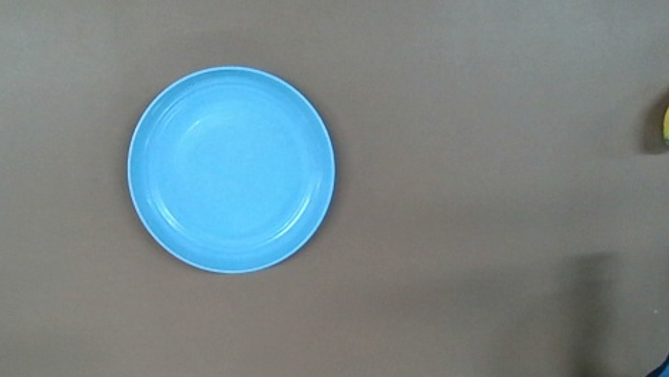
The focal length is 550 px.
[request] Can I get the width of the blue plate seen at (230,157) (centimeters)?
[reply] Around 20.1 centimeters
